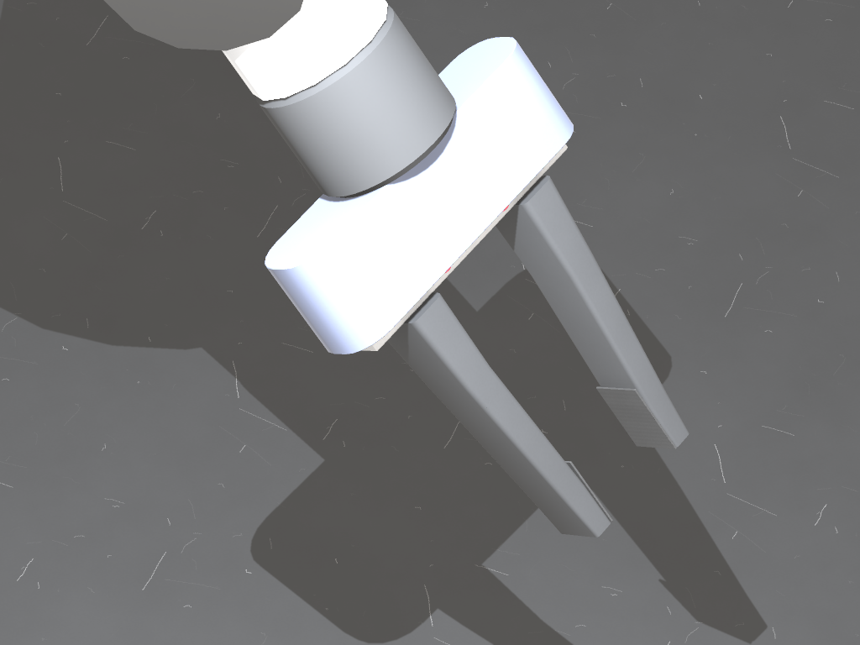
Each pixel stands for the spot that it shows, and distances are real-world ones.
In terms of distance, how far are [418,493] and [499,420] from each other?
0.941 feet

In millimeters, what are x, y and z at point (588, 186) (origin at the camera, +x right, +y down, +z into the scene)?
(74, -64, 1893)

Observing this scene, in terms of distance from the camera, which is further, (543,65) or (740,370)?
(543,65)

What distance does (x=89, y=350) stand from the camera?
1.805 meters

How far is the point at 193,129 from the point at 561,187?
6.94 inches

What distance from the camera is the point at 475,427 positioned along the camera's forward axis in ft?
4.875

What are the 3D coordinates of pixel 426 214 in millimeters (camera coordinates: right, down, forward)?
(-1, -39, 1445)

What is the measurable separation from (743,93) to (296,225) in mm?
534

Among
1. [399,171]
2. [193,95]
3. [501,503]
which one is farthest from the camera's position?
[193,95]

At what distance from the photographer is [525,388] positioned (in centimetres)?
180.0

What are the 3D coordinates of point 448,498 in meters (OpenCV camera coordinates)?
(0.008, 0.076, 1.753)

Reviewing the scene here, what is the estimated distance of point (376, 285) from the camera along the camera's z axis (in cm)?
143.3

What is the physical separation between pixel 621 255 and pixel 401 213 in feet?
1.424

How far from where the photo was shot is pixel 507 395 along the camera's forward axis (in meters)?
1.473

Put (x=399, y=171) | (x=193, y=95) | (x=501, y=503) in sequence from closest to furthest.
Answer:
(x=399, y=171), (x=501, y=503), (x=193, y=95)

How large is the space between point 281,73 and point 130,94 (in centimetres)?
51.8

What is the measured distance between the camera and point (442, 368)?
4.796 ft

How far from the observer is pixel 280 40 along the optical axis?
1.406 meters

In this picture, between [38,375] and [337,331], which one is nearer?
[337,331]

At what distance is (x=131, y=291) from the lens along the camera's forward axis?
1.832 meters

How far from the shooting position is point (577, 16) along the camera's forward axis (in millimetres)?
1976

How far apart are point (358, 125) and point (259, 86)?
3.8 centimetres
